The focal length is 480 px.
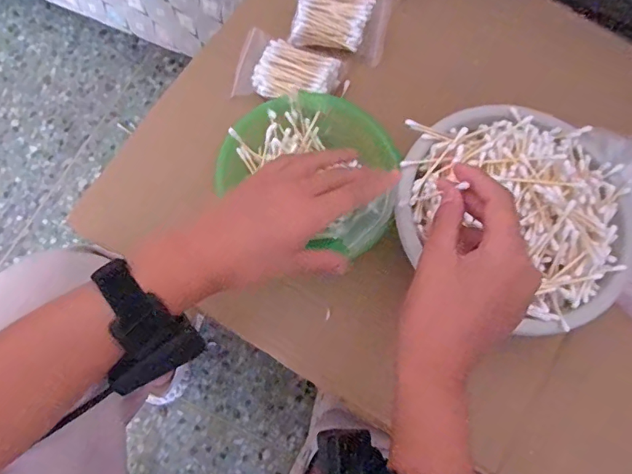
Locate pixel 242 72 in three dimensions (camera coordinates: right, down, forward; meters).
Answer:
(-0.076, -0.167, 0.490)

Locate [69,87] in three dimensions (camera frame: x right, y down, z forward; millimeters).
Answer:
(-515, -310, 972)

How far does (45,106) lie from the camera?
95.7 centimetres

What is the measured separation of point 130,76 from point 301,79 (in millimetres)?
673

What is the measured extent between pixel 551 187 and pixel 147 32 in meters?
0.831

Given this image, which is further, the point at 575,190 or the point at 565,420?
the point at 565,420

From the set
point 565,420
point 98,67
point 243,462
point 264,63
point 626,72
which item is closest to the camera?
point 565,420

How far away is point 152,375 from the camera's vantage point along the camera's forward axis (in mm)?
332

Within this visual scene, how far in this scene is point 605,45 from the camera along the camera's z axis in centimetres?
57.6

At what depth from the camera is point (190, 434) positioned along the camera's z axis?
2.576ft

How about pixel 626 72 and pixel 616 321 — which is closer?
pixel 616 321

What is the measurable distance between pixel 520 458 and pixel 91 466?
35.9cm

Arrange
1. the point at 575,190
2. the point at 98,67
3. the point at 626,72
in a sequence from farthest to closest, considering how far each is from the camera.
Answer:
the point at 98,67
the point at 626,72
the point at 575,190

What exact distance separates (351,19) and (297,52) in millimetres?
64

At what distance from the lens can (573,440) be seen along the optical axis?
424 millimetres

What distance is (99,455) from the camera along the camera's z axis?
0.363 metres

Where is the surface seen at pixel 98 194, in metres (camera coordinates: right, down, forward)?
(-0.214, -0.041, 0.453)

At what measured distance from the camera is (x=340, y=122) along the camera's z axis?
46.2 cm

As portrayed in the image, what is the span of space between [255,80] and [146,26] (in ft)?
1.864

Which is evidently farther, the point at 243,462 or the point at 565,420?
the point at 243,462

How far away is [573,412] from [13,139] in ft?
3.381

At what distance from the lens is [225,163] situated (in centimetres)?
43.0

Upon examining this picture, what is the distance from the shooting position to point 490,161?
406mm
